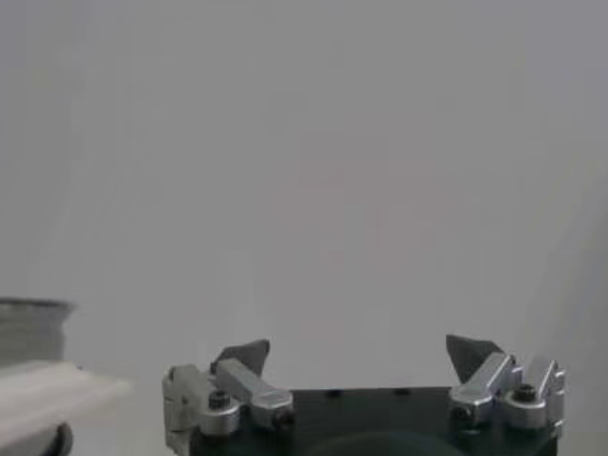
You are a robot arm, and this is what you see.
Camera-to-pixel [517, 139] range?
60.3 cm.
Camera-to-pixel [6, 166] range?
58.0 cm.
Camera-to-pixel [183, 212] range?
57.8 cm.
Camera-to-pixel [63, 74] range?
59.3 cm.
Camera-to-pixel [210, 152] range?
58.8 cm.
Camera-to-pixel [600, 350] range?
56.6 cm.
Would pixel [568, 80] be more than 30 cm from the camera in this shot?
Yes.
